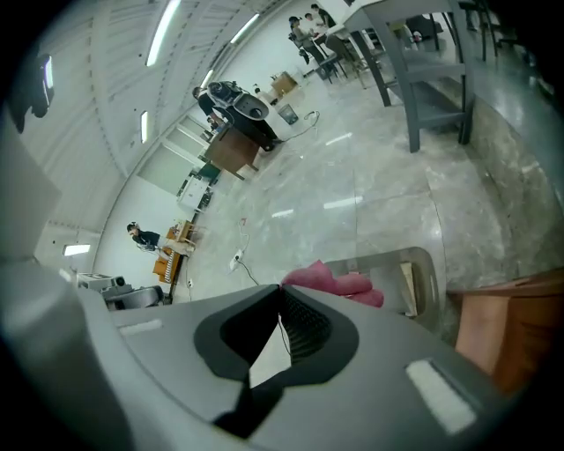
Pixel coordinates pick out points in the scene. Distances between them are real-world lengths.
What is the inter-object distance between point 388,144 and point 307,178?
64.7 cm

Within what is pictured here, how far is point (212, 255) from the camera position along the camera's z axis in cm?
181.8

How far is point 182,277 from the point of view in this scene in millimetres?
2699

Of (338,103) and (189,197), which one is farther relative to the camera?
(189,197)

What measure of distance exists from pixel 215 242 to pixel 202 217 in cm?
201.1

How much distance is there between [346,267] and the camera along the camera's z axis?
521 millimetres

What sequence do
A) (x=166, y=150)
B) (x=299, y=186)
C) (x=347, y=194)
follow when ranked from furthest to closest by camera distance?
(x=166, y=150) → (x=299, y=186) → (x=347, y=194)

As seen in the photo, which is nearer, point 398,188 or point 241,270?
point 398,188

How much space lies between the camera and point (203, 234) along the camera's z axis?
2652 millimetres

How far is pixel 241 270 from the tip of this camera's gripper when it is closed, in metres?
1.23

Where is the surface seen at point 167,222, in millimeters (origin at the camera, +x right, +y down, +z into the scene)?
(-3587, 115, 3441)

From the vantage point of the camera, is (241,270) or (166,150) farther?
(166,150)

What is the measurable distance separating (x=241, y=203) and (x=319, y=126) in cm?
138.3

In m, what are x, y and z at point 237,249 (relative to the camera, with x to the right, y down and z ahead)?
(-0.484, 0.336, 1.388)

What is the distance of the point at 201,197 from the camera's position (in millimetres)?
4017

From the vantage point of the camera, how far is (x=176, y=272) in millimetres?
3103

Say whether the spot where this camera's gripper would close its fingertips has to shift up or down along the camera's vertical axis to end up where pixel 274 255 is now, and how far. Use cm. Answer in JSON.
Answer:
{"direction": "down", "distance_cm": 22.7}

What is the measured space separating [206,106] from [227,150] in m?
0.66

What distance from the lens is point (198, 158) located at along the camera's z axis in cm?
434.2

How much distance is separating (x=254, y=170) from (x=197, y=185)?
3075 mm

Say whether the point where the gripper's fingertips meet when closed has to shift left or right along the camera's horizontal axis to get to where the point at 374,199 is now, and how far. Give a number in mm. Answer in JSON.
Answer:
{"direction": "right", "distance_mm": 509}

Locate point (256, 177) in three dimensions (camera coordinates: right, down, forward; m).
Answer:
(-0.355, -0.584, 1.820)

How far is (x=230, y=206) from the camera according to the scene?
2090mm

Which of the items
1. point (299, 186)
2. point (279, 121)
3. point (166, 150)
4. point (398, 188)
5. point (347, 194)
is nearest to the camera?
point (398, 188)

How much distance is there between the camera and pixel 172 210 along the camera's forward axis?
3.59 m

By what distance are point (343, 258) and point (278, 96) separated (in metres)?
5.42

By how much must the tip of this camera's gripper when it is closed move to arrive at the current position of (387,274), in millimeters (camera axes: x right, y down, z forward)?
(460, 187, 356)
